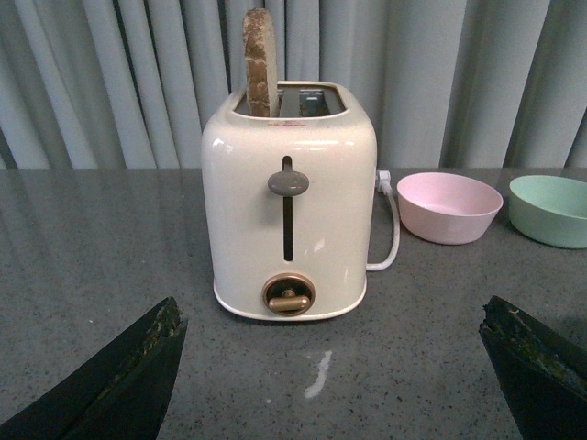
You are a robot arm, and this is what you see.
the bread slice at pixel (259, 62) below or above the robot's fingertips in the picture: Above
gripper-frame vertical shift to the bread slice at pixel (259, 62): Up 37 mm
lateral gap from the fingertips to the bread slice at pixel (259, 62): Left 35 mm
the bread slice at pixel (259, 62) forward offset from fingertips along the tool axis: 230 mm
